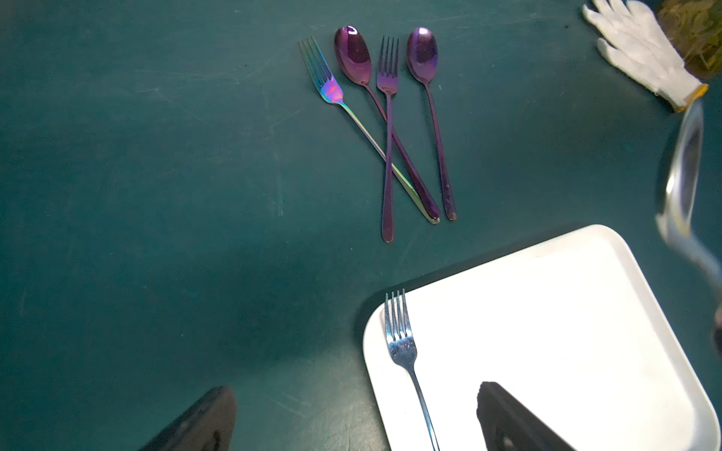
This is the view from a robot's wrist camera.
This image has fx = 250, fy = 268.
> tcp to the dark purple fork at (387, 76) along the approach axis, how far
24.9 centimeters.
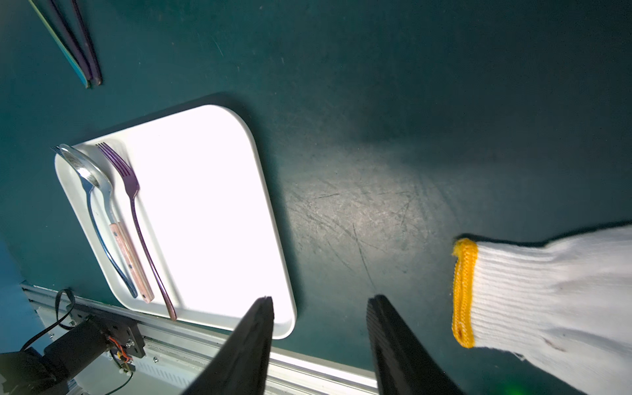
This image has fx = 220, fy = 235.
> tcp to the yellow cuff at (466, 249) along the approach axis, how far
5.5 centimeters.
